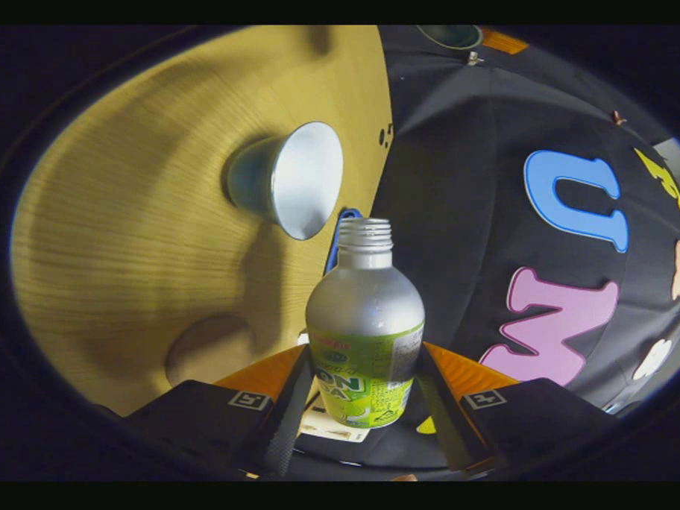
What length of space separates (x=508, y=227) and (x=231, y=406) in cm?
53.8

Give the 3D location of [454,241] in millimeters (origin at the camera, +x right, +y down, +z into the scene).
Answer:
(241, -35, 437)

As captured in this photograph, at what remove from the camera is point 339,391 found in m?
0.111

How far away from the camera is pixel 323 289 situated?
116mm

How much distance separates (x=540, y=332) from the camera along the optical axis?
0.296m

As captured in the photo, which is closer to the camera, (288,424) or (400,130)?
(288,424)

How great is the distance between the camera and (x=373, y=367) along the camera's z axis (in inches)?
4.01

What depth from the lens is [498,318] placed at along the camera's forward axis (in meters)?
0.358

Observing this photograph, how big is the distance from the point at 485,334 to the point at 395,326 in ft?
1.318

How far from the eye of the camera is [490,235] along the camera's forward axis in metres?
0.401

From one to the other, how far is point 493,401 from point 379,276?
0.088m

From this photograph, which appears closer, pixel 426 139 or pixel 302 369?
pixel 302 369

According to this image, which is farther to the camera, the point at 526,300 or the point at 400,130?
the point at 400,130

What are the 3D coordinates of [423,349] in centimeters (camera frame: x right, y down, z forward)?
(5.3, 6.9, 12.7)

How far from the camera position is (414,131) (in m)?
0.501

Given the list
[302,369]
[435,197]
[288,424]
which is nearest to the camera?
[288,424]

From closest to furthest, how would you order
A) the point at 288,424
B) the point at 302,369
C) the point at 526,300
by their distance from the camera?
the point at 288,424 → the point at 302,369 → the point at 526,300

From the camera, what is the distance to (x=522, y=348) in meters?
0.310

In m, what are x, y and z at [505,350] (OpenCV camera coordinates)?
(0.339, 0.221, 0.327)

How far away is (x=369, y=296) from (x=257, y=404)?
0.076m

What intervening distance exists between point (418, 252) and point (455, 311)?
164mm

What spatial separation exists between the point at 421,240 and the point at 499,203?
0.711 feet

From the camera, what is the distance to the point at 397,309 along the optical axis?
0.103 meters
